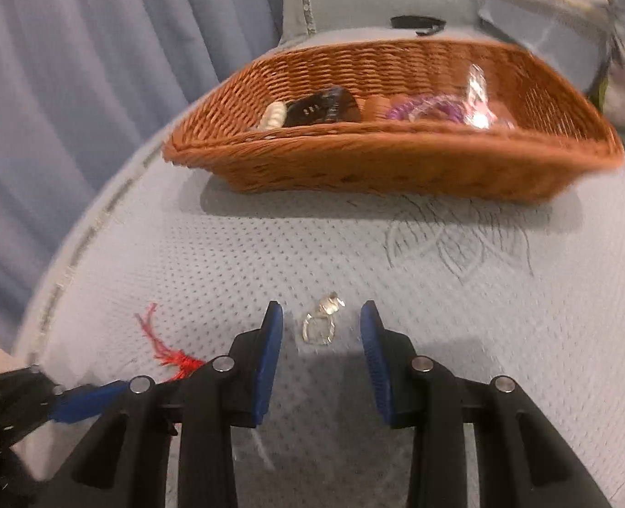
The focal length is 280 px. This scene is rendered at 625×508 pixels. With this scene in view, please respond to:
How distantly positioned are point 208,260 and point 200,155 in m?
0.067

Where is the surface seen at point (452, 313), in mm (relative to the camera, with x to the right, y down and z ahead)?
(63, 28, 115)

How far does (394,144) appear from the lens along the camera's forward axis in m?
0.108

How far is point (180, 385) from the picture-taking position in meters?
0.070

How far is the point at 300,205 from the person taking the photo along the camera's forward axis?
182 millimetres

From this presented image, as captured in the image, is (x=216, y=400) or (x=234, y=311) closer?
(x=216, y=400)

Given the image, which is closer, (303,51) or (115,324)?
(115,324)

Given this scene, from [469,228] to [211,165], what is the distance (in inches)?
6.08

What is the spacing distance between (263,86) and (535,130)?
0.256 meters

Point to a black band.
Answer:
(416, 24)

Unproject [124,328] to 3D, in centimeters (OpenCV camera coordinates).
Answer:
(-13.0, 5.2, 15.9)

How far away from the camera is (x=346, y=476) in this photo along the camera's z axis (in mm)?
86

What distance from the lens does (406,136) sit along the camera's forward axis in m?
0.106

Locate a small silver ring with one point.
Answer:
(320, 326)

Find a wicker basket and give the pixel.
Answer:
(416, 166)

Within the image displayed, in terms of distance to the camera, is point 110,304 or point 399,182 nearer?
point 399,182

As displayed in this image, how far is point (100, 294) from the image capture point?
0.616 ft

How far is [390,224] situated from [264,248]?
75 millimetres

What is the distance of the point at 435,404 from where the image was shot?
2.39 inches

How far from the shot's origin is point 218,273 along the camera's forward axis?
6.50 inches
